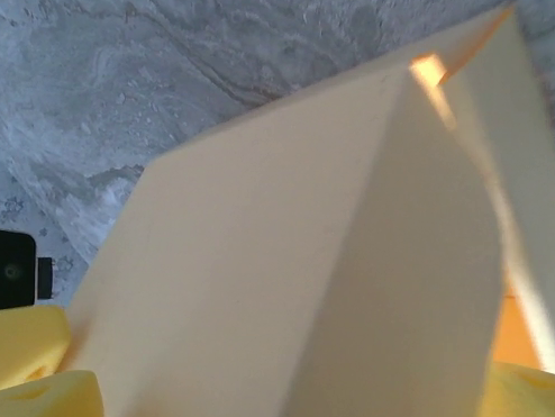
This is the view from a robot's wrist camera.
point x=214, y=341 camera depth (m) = 0.086
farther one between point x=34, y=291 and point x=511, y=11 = point x=34, y=291
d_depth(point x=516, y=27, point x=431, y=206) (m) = 0.021
